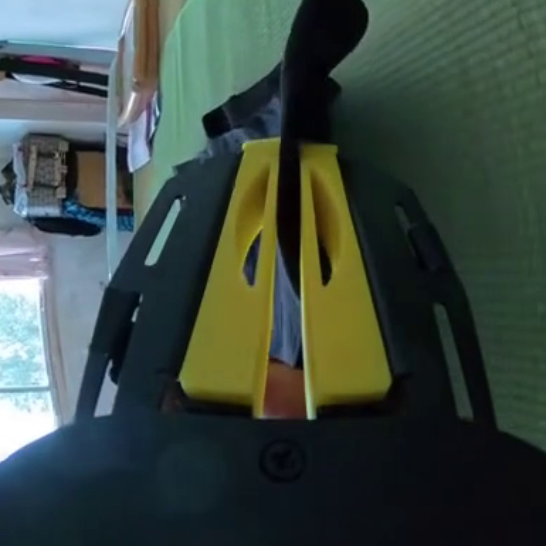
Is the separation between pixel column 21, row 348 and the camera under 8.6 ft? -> nope
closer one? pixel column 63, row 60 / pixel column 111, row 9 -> That's pixel column 111, row 9.
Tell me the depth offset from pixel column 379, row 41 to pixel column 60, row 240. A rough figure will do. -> The gap is 11 ft.
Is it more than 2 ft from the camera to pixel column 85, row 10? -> yep
